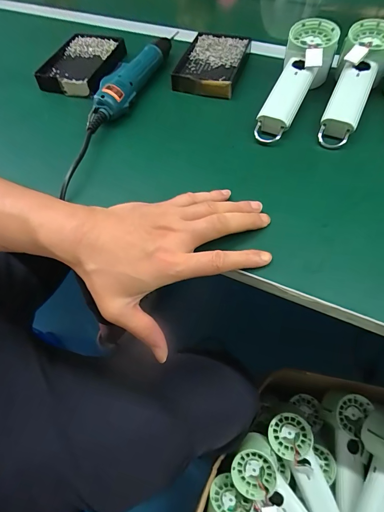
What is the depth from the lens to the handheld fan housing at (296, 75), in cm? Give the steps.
Edge pixels: (321, 18), (272, 143)
Real size parallel to the image plane ≈ 17.6 cm
Size in pixels = √((321 - 272)² + (143 - 18)²) = 134 px
Focal length ≈ 300 px
Distance from the camera = focal length · real size / size in pixels = 300 · 17.6 / 134 = 39.4 cm
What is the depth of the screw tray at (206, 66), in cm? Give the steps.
Edge pixels: (178, 61), (241, 72)
Real size parallel to the image plane ≈ 9.7 cm
Size in pixels = √((241 - 178)² + (72 - 61)²) = 64 px
Distance from the camera = focal length · real size / size in pixels = 300 · 9.7 / 64 = 45.5 cm
